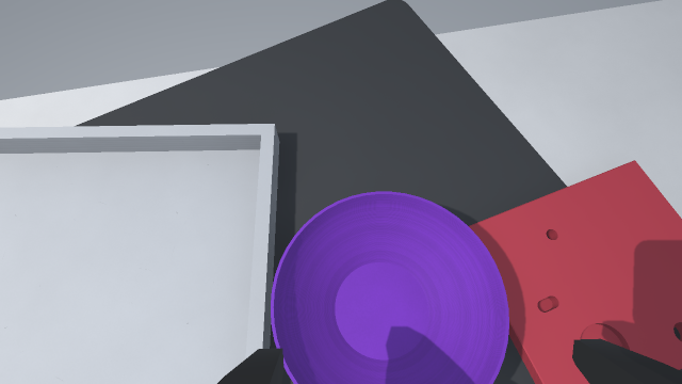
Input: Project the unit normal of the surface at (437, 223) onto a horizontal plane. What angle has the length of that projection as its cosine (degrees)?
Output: 32
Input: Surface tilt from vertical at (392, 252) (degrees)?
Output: 48
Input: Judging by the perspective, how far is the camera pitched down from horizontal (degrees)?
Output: 66
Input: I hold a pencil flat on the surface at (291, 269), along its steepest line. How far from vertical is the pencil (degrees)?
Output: 32
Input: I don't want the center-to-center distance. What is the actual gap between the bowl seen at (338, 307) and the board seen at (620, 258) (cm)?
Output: 2
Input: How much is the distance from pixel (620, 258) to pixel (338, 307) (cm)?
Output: 15
